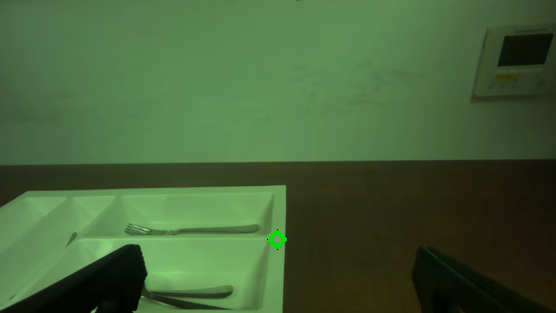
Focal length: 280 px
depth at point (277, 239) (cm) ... 32.5
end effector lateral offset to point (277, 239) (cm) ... 0.1 right
